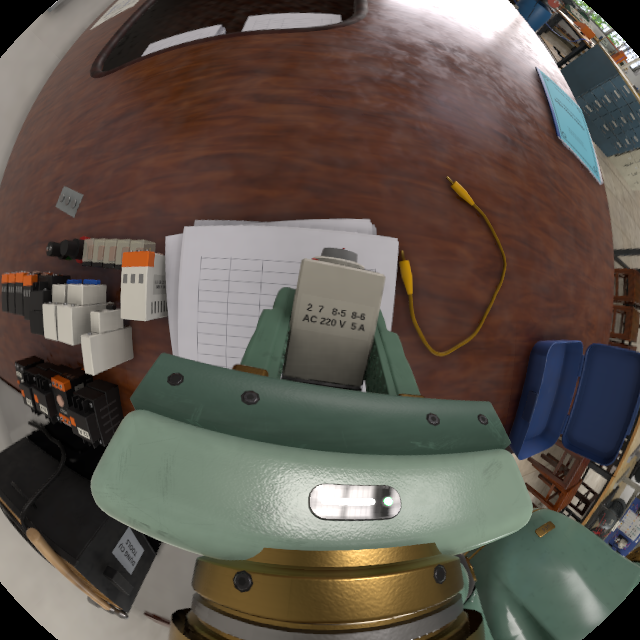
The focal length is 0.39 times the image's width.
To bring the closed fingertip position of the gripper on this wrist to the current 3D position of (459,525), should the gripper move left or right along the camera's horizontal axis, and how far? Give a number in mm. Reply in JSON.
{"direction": "right", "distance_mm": 25}

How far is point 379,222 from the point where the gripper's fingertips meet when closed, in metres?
0.168

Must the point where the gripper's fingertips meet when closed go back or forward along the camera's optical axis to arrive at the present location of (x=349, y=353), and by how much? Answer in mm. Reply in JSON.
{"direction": "back", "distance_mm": 37}

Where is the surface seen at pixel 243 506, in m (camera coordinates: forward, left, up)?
(0.035, 0.014, -0.033)

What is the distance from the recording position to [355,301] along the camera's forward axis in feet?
0.370

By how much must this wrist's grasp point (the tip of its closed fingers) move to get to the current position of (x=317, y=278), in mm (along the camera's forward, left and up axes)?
(-42, 6, 12)

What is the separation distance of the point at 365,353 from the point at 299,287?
0.143 ft

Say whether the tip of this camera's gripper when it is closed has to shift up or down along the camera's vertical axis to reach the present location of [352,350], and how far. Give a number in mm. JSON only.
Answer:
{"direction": "down", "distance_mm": 21}

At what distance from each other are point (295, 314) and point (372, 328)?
0.036 meters

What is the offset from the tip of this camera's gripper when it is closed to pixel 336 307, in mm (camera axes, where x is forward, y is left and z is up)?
(-40, -3, -1)

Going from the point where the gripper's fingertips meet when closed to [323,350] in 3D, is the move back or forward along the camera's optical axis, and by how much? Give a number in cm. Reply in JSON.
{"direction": "back", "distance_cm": 3.8}

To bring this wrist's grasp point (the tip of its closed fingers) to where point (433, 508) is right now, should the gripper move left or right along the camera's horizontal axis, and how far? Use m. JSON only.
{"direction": "right", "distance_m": 0.019}

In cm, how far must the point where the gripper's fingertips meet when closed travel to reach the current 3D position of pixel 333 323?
4.0

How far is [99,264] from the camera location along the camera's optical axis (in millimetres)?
225

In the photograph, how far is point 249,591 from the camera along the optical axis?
0.79 inches

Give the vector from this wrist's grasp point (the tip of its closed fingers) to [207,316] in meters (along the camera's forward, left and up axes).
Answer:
(0.069, 0.112, -0.003)

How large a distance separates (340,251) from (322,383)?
0.226ft

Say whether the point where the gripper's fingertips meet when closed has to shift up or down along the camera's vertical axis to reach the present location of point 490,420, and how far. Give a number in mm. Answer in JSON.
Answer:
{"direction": "down", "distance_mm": 39}

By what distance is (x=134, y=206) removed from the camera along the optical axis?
0.245 m

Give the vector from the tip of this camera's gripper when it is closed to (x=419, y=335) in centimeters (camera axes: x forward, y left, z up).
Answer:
(12.7, -11.3, -2.5)
